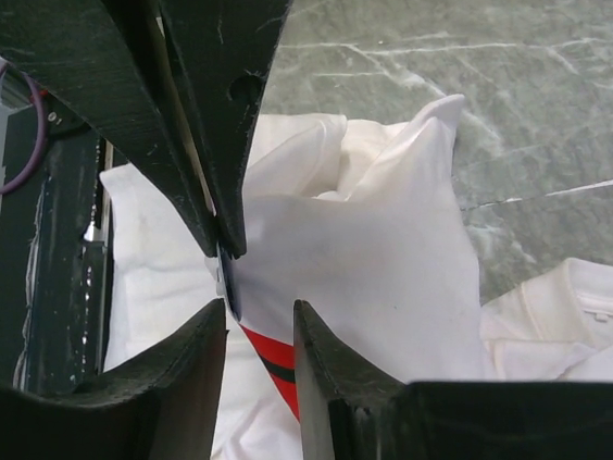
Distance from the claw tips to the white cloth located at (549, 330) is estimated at 0.198 m.
